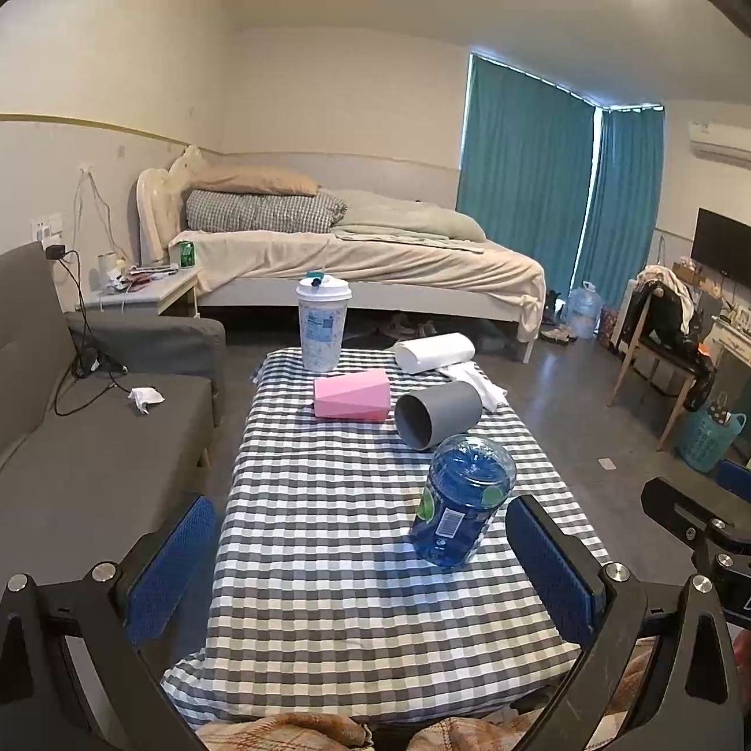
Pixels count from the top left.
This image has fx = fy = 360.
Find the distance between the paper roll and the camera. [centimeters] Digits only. 60.2
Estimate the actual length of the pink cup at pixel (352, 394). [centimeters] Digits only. 9.9
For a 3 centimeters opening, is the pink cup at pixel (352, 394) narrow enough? no
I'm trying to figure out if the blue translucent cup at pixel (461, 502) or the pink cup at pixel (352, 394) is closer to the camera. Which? blue translucent cup
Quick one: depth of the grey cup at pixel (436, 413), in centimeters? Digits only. 40.4
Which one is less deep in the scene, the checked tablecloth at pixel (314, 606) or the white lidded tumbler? checked tablecloth
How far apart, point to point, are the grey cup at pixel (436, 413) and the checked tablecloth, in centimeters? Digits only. 24.8
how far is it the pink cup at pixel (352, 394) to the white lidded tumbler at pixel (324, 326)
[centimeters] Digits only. 14.5
